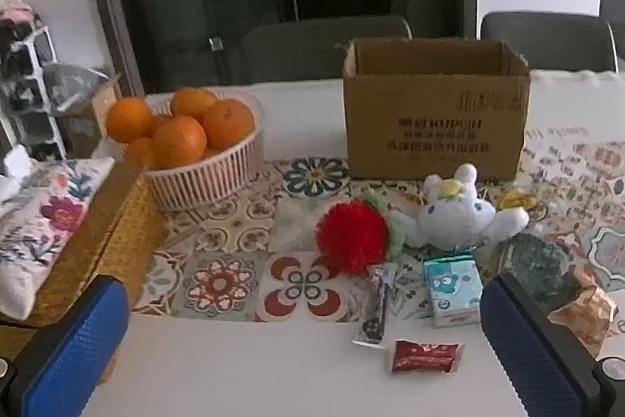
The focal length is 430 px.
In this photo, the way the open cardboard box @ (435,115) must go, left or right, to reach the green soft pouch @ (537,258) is right.
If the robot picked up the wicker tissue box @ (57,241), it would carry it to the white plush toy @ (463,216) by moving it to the right in the frame.
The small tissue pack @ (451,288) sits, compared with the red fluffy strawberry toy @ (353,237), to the right in the photo.
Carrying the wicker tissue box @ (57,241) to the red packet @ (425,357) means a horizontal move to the right in the frame.
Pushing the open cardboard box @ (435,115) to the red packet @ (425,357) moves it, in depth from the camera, closer
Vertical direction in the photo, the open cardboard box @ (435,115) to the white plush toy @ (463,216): down.
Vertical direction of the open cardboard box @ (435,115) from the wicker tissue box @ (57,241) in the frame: up
